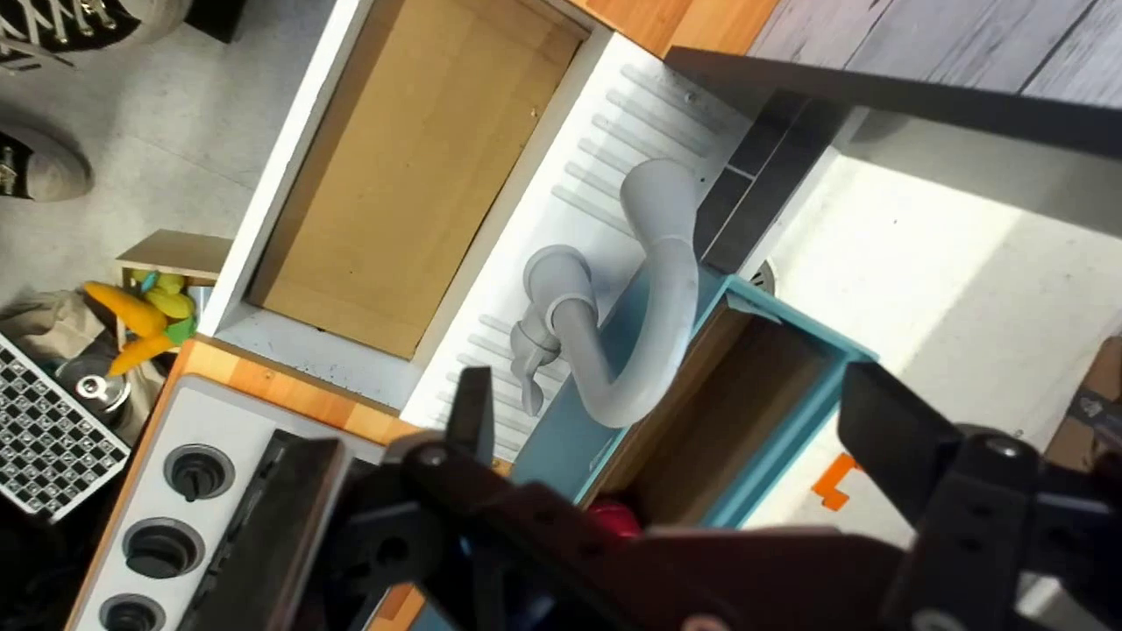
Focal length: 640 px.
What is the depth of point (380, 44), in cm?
47.4
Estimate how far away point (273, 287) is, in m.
0.535
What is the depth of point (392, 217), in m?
0.533
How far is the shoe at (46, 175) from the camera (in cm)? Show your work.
Real span ≈ 9.2 cm
Endpoints: (46, 134), (46, 202)
Span in the image = 202 - 134 = 68 px
Distance = focal length · real span / span in the image = 640 · 9.2 / 68 = 86.6 cm
